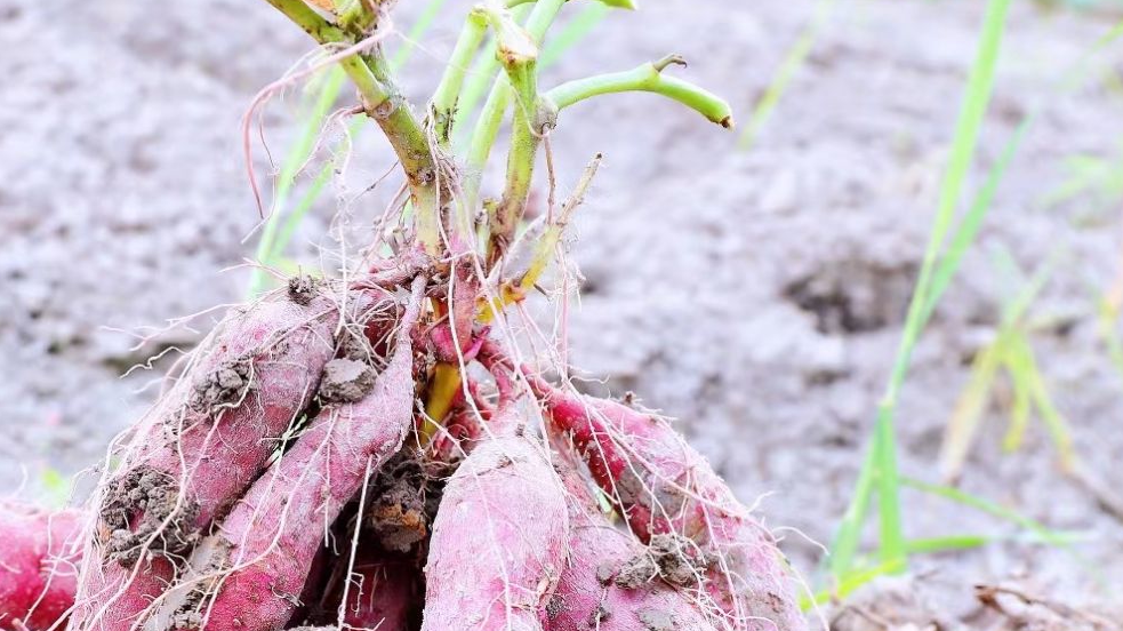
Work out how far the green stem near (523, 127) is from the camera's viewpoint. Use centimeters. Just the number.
54.1
